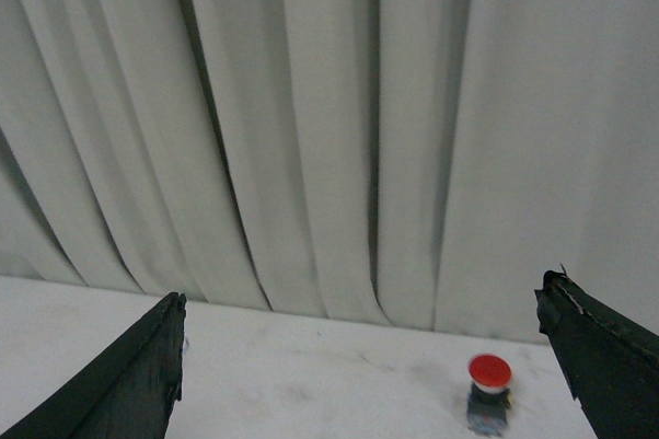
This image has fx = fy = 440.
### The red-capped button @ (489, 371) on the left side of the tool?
Nope.

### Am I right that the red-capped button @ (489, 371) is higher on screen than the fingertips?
Nope.

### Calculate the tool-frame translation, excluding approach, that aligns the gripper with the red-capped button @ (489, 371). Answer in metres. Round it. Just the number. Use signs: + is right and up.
[0.16, -0.28]

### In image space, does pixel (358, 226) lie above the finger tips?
Yep.

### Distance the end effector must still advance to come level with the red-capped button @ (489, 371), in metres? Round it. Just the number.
0.19

